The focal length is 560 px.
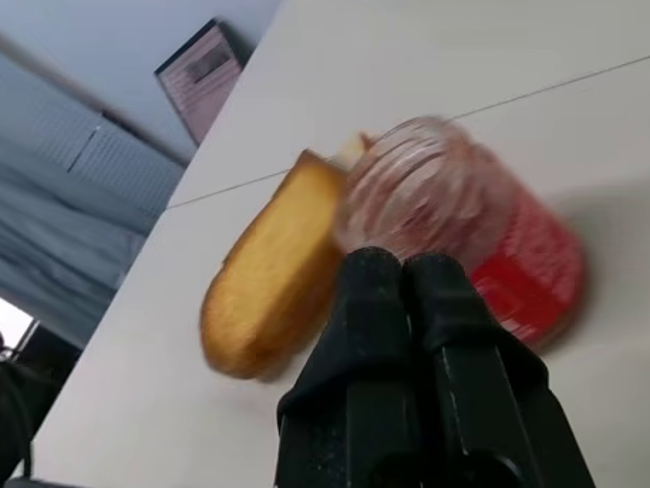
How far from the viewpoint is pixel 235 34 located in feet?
3.360

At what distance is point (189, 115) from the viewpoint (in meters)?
1.260

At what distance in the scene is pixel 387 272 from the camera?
0.089m

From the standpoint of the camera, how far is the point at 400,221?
0.179m

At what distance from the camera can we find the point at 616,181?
218 millimetres

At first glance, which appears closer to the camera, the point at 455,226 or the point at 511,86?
the point at 455,226

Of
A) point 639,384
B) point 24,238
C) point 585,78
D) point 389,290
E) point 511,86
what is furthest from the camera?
point 24,238

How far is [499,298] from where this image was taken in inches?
7.31

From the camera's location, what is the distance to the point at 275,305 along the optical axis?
1.046 ft

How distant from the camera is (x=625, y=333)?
183 mm

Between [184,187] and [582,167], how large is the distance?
575mm

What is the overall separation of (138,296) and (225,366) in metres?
0.329

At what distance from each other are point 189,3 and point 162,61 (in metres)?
0.249

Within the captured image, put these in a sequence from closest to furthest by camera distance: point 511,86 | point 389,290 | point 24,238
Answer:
point 389,290
point 511,86
point 24,238

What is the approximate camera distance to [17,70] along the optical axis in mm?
1448

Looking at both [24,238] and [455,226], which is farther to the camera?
[24,238]

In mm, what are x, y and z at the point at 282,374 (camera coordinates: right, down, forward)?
(-24, 76, 327)

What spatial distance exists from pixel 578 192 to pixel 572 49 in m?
0.097

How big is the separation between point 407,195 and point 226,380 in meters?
0.236

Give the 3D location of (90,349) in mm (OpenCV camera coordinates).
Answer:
(-274, 123, 663)

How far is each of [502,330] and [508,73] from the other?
279 mm

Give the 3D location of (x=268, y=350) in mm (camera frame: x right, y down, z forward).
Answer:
(-32, 60, 321)

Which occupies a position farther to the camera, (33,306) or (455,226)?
(33,306)
